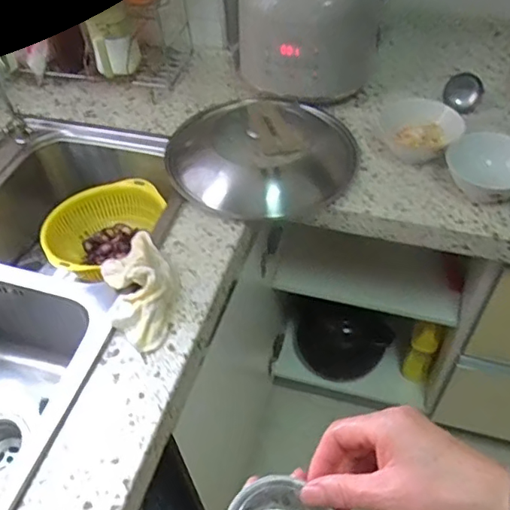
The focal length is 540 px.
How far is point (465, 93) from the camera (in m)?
0.945
